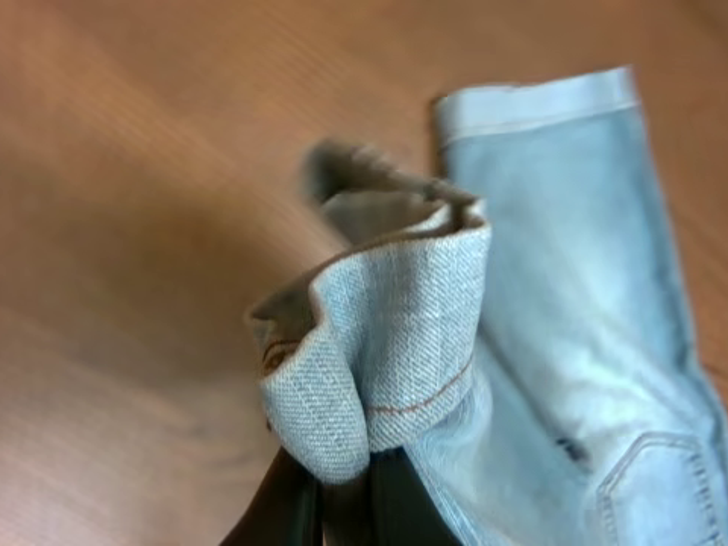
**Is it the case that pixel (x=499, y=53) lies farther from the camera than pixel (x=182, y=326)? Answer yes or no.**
yes

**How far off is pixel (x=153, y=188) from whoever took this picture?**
12.7 in

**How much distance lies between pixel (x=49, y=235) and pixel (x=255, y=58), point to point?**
7.1 in

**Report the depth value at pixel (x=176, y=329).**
12.9 in

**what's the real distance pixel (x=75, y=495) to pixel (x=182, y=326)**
5.0 in

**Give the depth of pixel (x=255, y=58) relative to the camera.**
13.4 in

